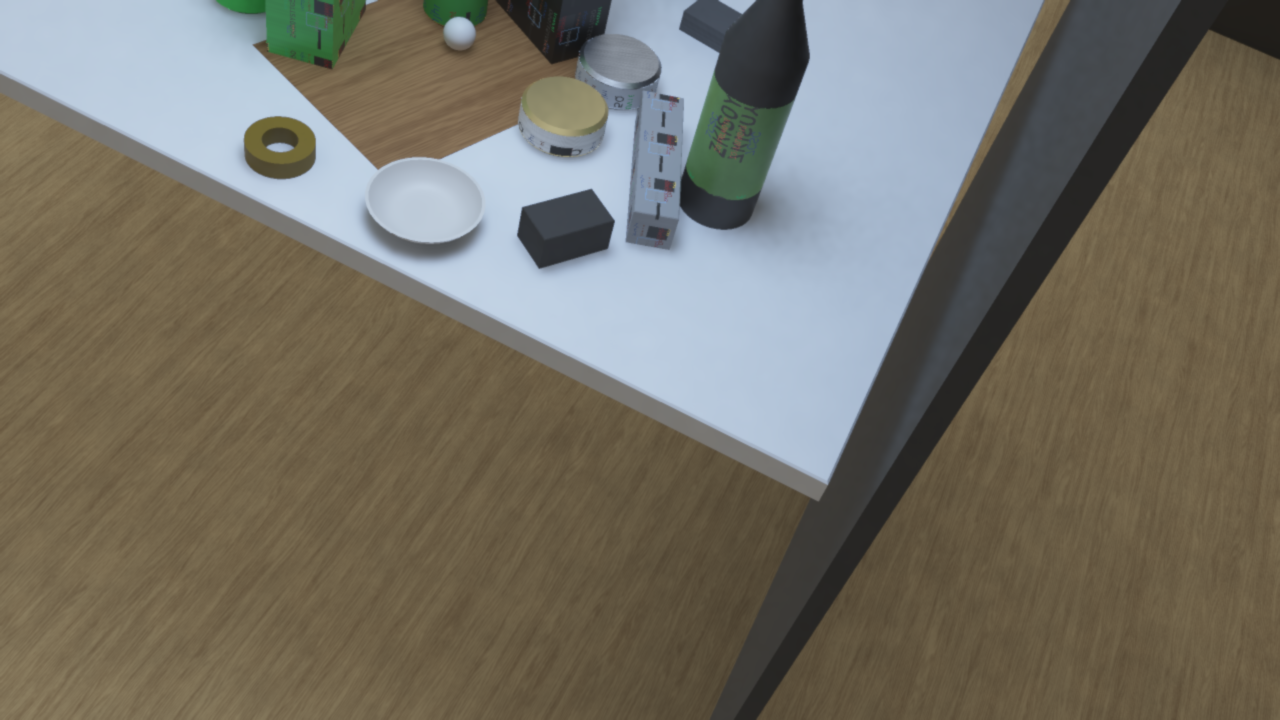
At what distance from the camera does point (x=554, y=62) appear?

About 1.32m

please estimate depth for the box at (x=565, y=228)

About 1.12m

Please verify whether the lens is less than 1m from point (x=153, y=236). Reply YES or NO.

NO

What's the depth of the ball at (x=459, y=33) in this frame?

About 1.28m

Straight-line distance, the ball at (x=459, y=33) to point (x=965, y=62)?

About 0.59m

